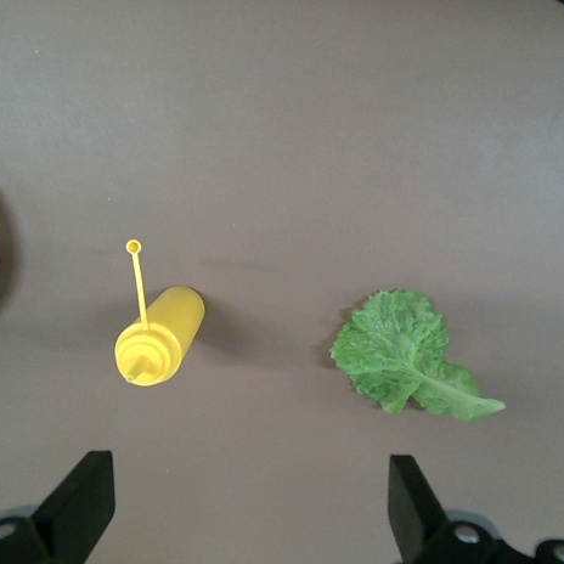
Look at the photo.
what correction lines the end effector up with the yellow squeeze bottle? horizontal and vertical left: 0.08 meters / up: 0.00 meters
Could you estimate how far the yellow squeeze bottle is from the camera? about 0.32 meters
